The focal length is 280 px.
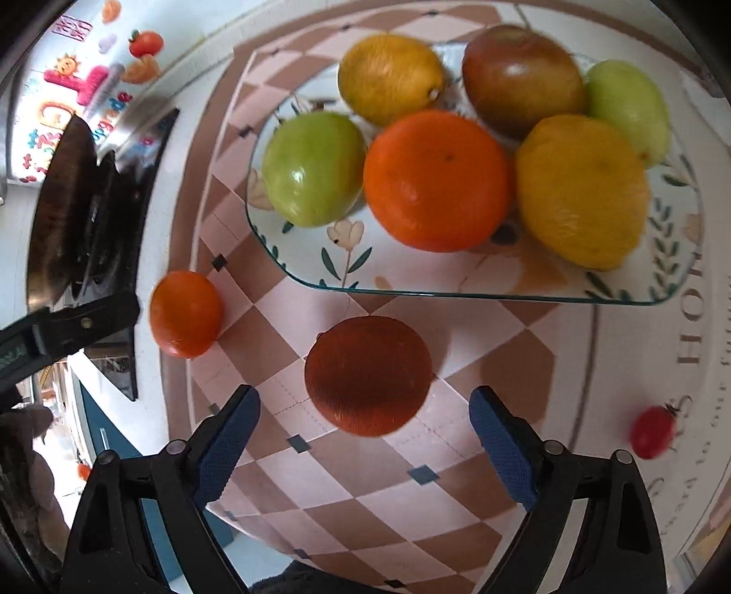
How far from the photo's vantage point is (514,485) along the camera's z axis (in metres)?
0.07

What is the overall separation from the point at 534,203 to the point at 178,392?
0.30 m

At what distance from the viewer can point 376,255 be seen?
13.9 centimetres

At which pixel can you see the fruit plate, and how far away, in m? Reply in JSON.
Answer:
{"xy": [411, 286], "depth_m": 0.119}

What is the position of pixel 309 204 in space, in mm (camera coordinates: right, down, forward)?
(-24, -47, 117)

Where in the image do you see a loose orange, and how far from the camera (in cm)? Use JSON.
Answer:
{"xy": [368, 375], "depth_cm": 10.3}

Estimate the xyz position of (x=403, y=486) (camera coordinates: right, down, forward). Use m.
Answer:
(0.024, 0.106, 0.145)

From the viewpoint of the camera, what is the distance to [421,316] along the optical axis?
0.474 ft

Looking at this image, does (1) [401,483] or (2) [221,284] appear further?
(2) [221,284]

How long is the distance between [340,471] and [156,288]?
17.7cm

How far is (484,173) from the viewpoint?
0.08 m

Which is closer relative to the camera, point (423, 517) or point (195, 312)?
point (423, 517)

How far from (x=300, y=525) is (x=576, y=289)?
0.788ft

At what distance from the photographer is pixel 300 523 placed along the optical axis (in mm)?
171

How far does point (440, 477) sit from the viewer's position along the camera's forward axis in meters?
0.14

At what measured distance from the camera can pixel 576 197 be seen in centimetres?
6.6

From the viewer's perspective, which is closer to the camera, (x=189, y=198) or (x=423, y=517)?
(x=423, y=517)

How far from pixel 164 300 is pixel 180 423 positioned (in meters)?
0.14

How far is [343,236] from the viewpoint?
149 millimetres
